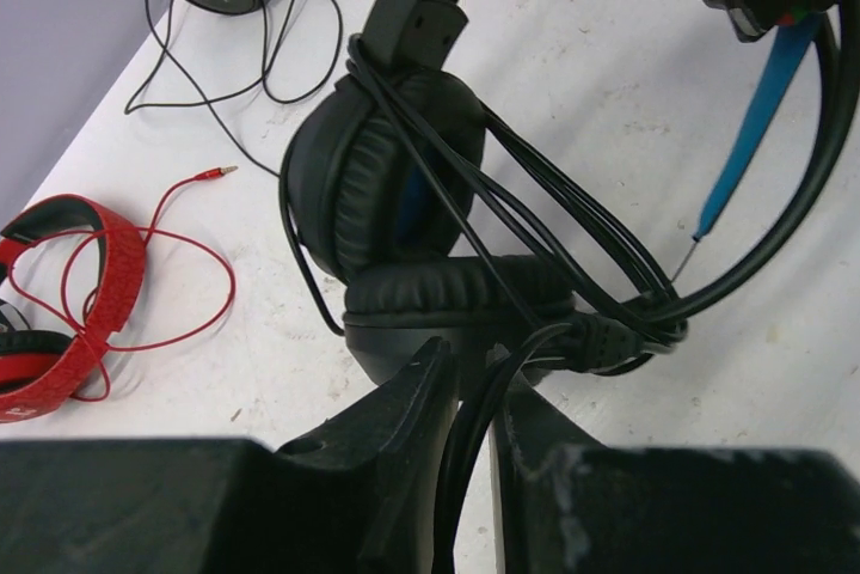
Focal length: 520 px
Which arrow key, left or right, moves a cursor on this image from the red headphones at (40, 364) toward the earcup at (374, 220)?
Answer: Right.
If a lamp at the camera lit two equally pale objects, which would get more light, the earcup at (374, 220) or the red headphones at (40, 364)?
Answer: The earcup.
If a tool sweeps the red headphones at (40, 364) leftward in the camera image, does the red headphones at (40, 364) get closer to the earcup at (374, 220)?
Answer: No.
